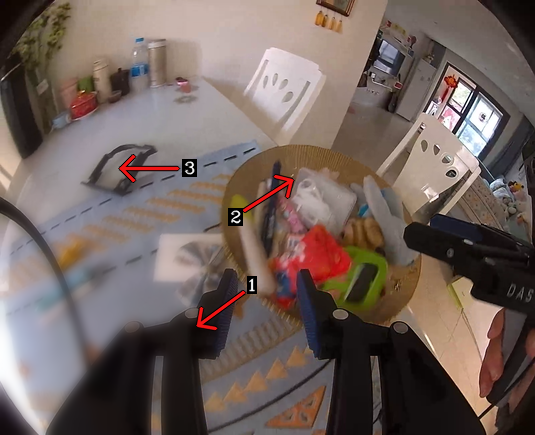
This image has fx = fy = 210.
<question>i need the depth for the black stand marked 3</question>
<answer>roughly 31.4 cm</answer>
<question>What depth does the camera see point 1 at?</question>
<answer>roughly 7.2 cm</answer>
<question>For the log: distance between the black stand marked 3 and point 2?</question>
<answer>roughly 32.0 cm</answer>
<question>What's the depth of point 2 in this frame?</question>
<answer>roughly 28.2 cm</answer>
